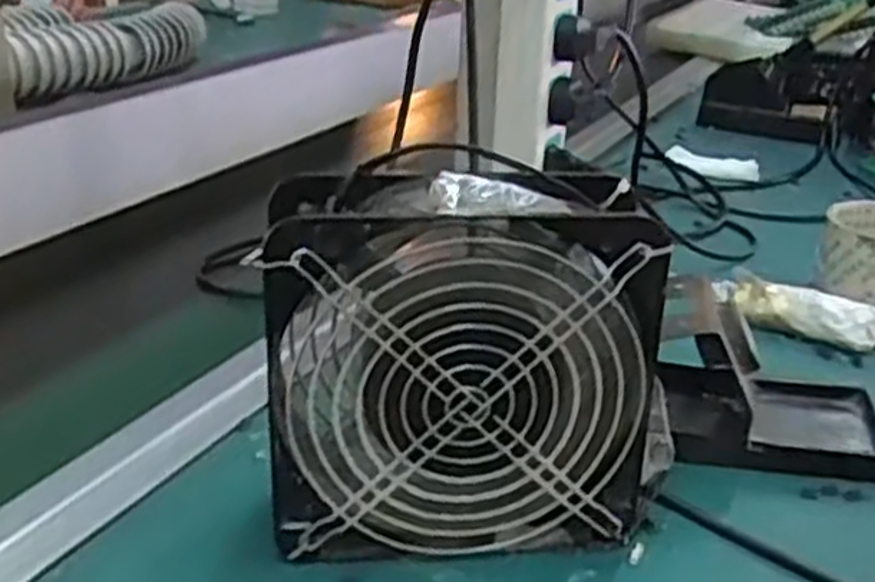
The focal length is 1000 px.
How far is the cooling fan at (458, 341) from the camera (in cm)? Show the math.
Edges: (243, 260), (669, 260)
True span: about 17.3 cm
Span in pixels = 669 - 243 = 426 px
Distance = focal length * true span / span in pixels = 1000 * 17.3 / 426 = 40.6 cm
